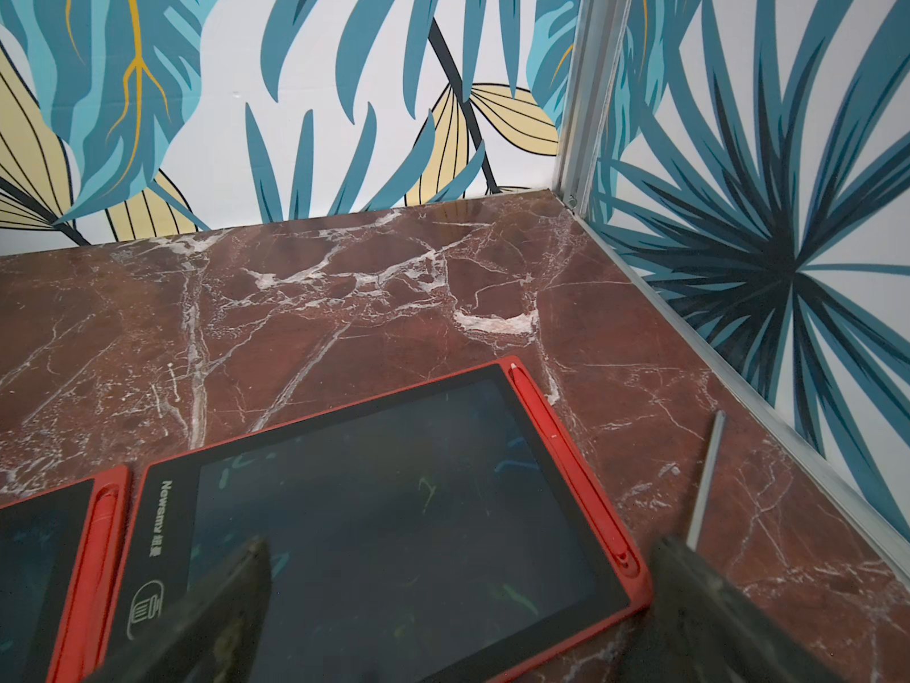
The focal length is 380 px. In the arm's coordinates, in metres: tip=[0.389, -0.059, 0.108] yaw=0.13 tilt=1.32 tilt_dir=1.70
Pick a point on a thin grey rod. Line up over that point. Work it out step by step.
Thin grey rod: at (706, 478)
Going straight down, the gripper lands at: (460, 652)
Error right in the image ≈ 0.127 m
Error up in the image ≈ 0.068 m
Image right, in the arm's axes = (cos(yaw), sin(yaw)) = (cos(0.13), sin(0.13)) = (0.992, 0.130)
Image up, in the arm's axes = (-sin(yaw), cos(yaw)) = (-0.130, 0.992)
Move = error right · image right + error up · image up = 0.127 · (0.992, 0.130) + 0.068 · (-0.130, 0.992) = (0.117, 0.084) m
New position = tip + move = (0.389, -0.059) + (0.117, 0.084) = (0.506, 0.025) m
Length of the move = √(0.117² + 0.084²) = 0.144 m
Lined up already (within 0.02 m)? 0.144 ≥ 0.02, so no
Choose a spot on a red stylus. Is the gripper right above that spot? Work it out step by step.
Red stylus: at (100, 531)
Going straight down, the gripper lands at: (460, 652)
Error right in the image ≈ -0.175 m
Error up in the image ≈ 0.042 m
Image right, in the arm's axes = (cos(yaw), sin(yaw)) = (cos(0.13), sin(0.13)) = (0.992, 0.130)
Image up, in the arm's axes = (-sin(yaw), cos(yaw)) = (-0.130, 0.992)
Move = error right · image right + error up · image up = -0.175 · (0.992, 0.130) + 0.042 · (-0.130, 0.992) = (-0.179, 0.019) m
New position = tip + move = (0.389, -0.059) + (-0.179, 0.019) = (0.210, -0.040) m
Length of the move = √((-0.179)² + 0.019²) = 0.180 m
Lined up (within 0.02 m)? 0.180 ≥ 0.02, so no
